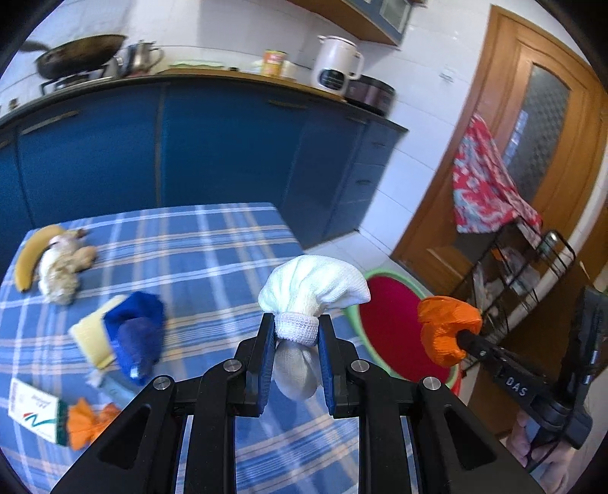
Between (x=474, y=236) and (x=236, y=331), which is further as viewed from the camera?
(x=474, y=236)

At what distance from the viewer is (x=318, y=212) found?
3.693ft

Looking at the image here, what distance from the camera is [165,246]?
0.994 ft

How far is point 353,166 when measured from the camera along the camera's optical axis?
106.1 cm

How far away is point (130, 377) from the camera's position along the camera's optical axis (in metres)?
0.149

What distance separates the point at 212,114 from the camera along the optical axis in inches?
19.02

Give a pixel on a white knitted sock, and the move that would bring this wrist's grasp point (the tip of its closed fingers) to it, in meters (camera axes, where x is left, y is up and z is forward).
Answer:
(311,292), offset (-0.007, 0.017, -0.003)

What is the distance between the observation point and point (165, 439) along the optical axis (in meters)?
0.043

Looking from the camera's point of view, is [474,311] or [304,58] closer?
[474,311]

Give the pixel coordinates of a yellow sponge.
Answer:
(91,334)

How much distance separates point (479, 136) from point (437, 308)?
117.3 centimetres

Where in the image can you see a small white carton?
(34, 410)

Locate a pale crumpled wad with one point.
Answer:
(63,269)

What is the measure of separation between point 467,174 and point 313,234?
0.894 meters

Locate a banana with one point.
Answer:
[32, 254]

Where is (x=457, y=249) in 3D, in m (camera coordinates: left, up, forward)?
(-0.912, 0.058, 1.123)

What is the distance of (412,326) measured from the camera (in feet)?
1.451

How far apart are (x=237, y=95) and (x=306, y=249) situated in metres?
0.901

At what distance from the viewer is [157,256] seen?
285 millimetres

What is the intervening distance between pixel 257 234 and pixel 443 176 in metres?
1.162

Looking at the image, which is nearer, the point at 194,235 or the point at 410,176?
the point at 194,235

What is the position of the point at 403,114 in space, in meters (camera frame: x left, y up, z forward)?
(-0.614, 0.847, 1.082)
